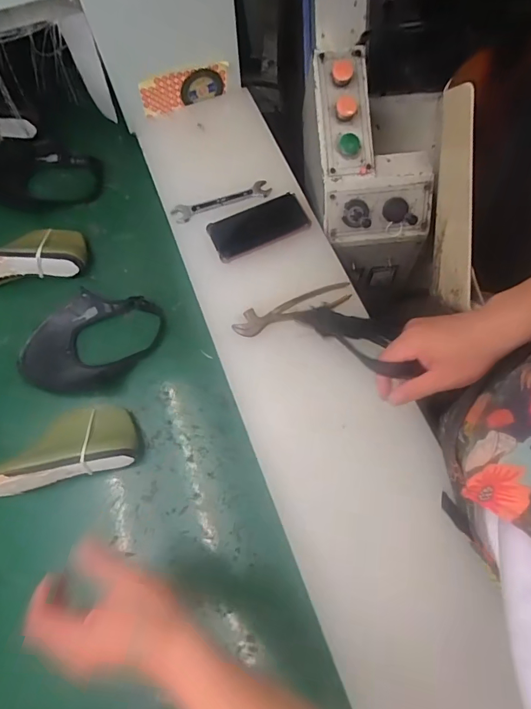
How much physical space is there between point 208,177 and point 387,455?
0.573 metres

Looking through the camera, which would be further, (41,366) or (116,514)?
(41,366)

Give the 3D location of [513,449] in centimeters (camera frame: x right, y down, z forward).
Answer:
(18.9, 7.2, 32.7)

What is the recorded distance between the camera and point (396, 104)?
35.95 inches

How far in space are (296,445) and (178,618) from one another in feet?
0.905

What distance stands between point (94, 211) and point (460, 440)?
0.734m

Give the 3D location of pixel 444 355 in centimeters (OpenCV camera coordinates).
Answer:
(18.2, 0.1, 43.5)

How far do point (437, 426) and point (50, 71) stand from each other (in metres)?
0.836

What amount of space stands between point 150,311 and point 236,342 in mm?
173

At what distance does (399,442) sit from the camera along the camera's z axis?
585 millimetres

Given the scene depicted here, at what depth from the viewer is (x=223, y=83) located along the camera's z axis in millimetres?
816

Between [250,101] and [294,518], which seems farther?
[250,101]

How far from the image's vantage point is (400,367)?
45.4 centimetres

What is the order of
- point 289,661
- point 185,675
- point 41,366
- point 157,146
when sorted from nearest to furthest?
1. point 185,675
2. point 289,661
3. point 41,366
4. point 157,146

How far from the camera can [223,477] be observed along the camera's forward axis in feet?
2.088

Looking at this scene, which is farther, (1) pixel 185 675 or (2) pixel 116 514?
(2) pixel 116 514

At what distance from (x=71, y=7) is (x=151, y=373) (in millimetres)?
553

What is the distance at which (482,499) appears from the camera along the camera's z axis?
0.987 feet

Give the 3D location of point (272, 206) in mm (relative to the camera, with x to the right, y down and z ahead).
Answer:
(12, -252, 730)

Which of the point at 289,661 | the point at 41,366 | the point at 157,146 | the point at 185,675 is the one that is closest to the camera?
the point at 185,675

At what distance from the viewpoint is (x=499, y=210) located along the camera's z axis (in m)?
0.809

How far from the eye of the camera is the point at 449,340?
0.433 meters

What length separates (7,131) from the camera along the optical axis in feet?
2.835
